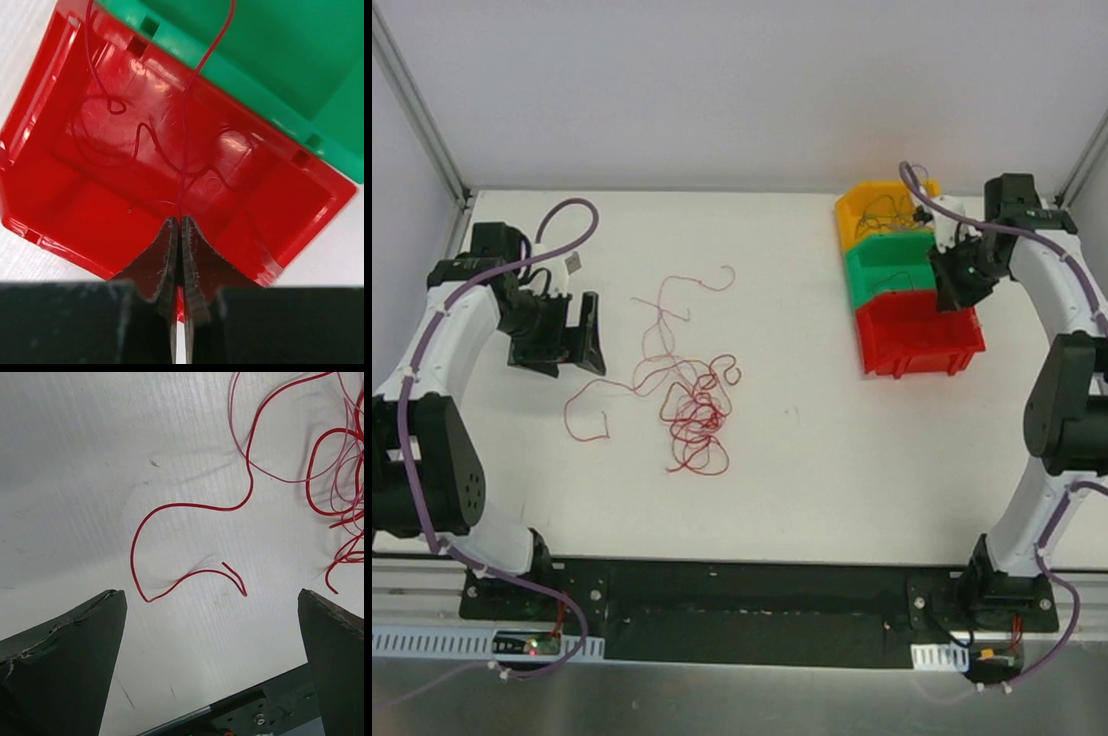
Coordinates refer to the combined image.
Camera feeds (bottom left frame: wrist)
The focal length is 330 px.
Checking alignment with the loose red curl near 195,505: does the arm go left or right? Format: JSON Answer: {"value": "left"}
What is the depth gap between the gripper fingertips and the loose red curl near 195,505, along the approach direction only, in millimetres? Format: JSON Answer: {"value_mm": 99}
